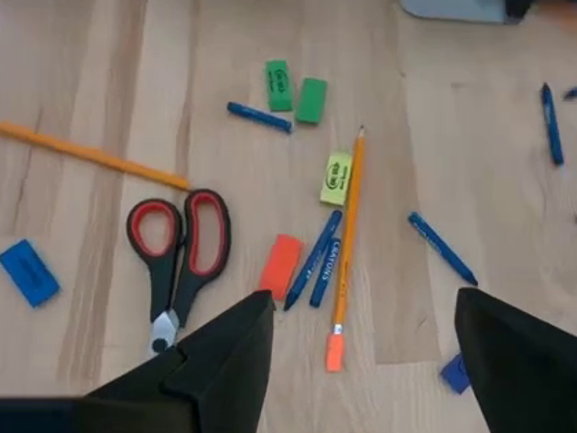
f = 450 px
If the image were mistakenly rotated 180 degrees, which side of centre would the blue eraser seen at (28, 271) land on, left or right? right
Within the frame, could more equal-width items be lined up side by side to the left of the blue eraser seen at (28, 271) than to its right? no
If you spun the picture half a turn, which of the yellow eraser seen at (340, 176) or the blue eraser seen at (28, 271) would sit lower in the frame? the yellow eraser
